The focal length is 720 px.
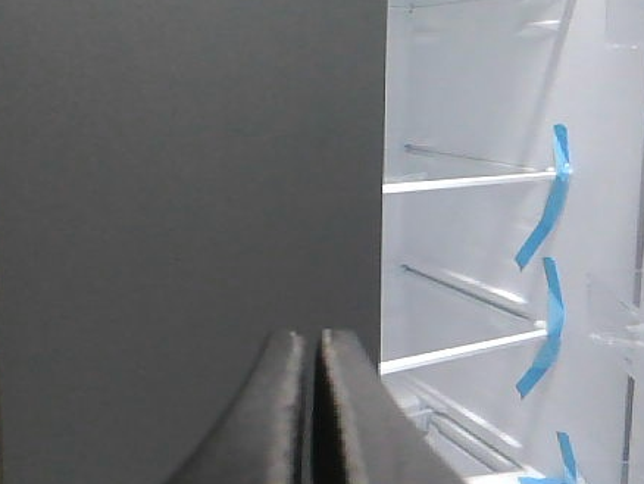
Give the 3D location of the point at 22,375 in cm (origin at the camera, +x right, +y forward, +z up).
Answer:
(-23.6, 58.3, -10.4)

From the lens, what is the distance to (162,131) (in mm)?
599

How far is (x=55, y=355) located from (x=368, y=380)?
548mm

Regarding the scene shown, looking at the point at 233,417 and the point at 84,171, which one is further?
the point at 84,171

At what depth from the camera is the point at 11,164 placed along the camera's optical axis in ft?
1.79

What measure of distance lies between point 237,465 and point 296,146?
592 millimetres

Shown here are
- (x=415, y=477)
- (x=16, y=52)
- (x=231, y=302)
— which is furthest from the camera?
(x=231, y=302)

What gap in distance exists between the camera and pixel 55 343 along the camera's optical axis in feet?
1.94

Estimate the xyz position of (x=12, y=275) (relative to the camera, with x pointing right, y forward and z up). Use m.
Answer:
(-0.238, 0.561, -0.025)

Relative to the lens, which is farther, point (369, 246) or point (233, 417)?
point (369, 246)

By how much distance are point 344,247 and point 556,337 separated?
43.8 cm

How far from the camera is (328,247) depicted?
2.302 feet

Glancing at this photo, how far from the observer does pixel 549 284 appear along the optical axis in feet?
3.33

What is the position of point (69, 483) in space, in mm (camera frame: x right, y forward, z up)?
(-210, 624, -199)

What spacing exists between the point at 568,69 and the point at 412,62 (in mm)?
337

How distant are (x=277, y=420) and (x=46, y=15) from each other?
1.725 ft

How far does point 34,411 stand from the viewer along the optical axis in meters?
0.59

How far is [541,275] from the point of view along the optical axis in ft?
3.36

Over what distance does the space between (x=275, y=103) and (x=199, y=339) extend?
22.2cm

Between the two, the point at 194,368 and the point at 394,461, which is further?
the point at 194,368

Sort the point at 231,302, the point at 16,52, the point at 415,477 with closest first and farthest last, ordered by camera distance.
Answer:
the point at 415,477
the point at 16,52
the point at 231,302

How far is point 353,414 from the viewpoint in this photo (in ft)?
0.29

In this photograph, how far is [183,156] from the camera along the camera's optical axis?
613 millimetres
